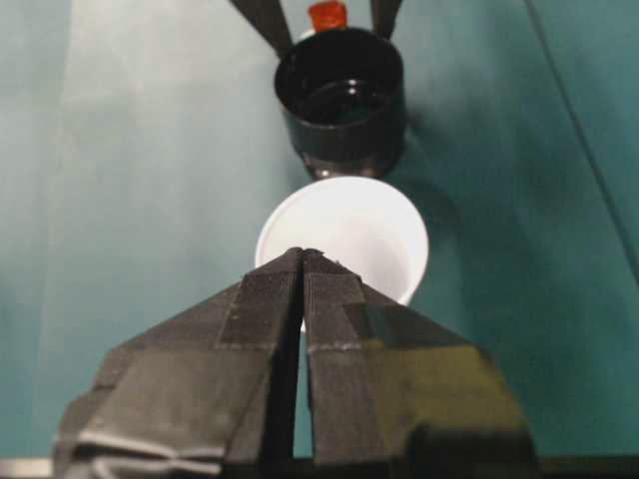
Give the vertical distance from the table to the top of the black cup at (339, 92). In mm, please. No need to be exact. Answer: Its top is 58 mm up.
